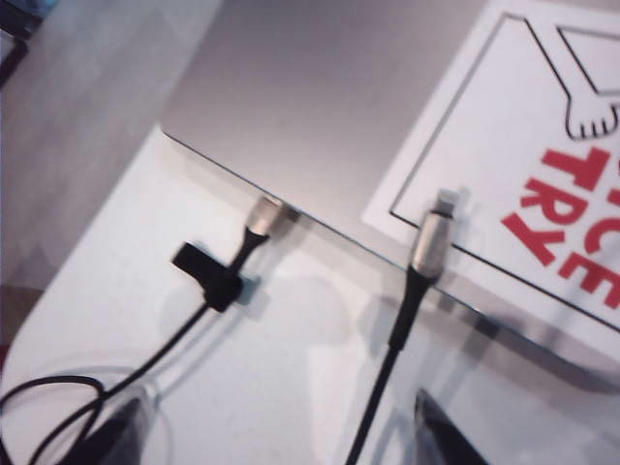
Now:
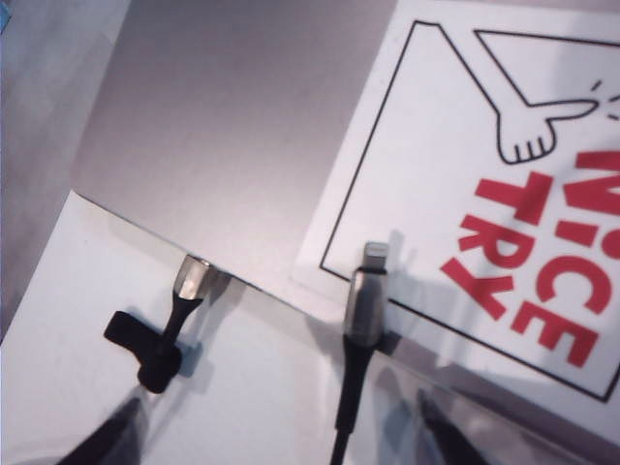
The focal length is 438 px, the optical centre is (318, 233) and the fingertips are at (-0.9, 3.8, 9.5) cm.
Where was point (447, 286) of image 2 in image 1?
[505, 236]
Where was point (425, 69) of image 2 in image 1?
[509, 55]
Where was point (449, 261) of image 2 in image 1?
[510, 215]
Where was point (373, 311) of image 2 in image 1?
[438, 248]
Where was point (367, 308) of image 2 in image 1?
[433, 245]
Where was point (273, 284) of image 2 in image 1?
[344, 223]
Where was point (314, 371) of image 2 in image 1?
[364, 309]
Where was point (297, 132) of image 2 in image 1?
[382, 99]
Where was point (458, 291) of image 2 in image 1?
[515, 240]
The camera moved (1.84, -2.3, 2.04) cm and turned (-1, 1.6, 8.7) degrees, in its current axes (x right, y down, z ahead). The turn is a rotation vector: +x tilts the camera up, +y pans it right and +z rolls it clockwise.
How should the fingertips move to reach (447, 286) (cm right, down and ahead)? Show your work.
Same point in image 1: (505, 236)
Lens distortion: small
Without the rotation = (505, 236) rotated by (1, -1.6, -8.7) degrees = (489, 201)
Parallax in y = 201 - 286 = -85 px
Pixels from centre = 201 - 233 = -32 px
Depth = (focal length * move down - pixels from centre * move ahead) / parallax = (438 * (-2.3) - (-32) * 2.04) / (-85) = (-1007.4 - (-65.28)) / (-85) = -942.12 / (-85) = 11.1 cm
Right of the camera = (x - centre x) * depth / focal length = (447 - 318) * 11.1 / 438 = 3.3 cm
Down from the camera = (y - centre y) * depth / focal length = (286 - 233) * 11.1 / 438 = 1.3 cm
From the fingertips = (right, down, depth) - fingertips = (3.3, 1.3, 11.1) - (-0.9, 3.8, 9.5) = (4.2, -2.5, 1.6) cm
Between the fingers? no
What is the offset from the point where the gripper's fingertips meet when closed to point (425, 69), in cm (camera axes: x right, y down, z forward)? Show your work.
Same point in image 1: (509, 55)
Lens distortion: small
Without the rotation = (509, 55) rotated by (1, -1.6, -8.7) degrees = (467, 22)
Parallax in y = 22 - 69 = -47 px
Pixels from centre = 22 - 233 = -211 px
Depth = (focal length * move down - pixels from centre * move ahead) / parallax = (438 * (-2.3) - (-211) * 2.04) / (-47) = (-1007.4 - (-430.44)) / (-47) = -576.96 / (-47) = 12.3 cm
Right of the camera = (x - centre x) * depth / focal length = (425 - 318) * 12.3 / 438 = 3.0 cm
Down from the camera = (y - centre y) * depth / focal length = (69 - 233) * 12.3 / 438 = -4.6 cm
From the fingertips = (right, down, depth) - fingertips = (3.0, -4.6, 12.3) - (-0.9, 3.8, 9.5) = (3.9, -8.4, 2.8) cm
Between the fingers? no
